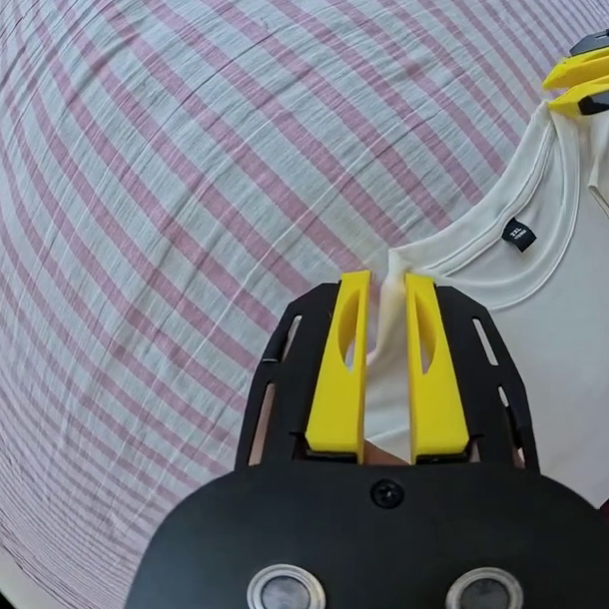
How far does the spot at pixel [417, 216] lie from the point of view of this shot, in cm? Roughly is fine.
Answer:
23 centimeters.
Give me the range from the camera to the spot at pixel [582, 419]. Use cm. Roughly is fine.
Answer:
27 centimeters.
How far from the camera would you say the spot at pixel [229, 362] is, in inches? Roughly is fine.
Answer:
11 inches.
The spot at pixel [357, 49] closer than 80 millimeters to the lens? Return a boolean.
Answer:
False
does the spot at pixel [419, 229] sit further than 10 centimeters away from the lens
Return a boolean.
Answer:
True
